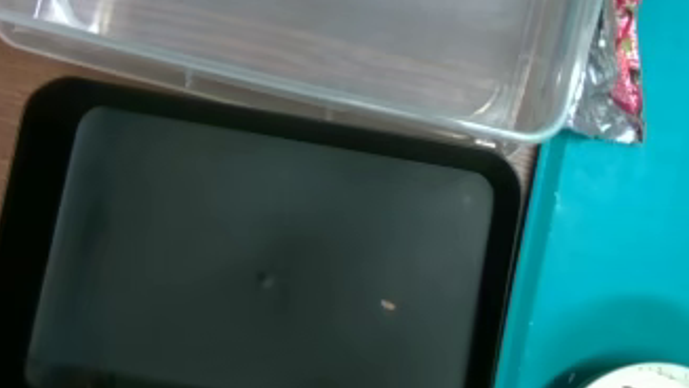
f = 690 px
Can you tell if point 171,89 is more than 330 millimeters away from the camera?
Yep
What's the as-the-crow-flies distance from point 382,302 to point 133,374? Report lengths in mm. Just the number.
146
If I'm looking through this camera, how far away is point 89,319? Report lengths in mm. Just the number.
419
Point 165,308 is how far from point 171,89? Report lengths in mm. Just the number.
126
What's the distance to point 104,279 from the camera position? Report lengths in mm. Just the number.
420
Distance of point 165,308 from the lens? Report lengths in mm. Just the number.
416
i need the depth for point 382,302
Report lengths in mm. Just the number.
403
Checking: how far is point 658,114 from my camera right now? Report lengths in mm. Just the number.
393
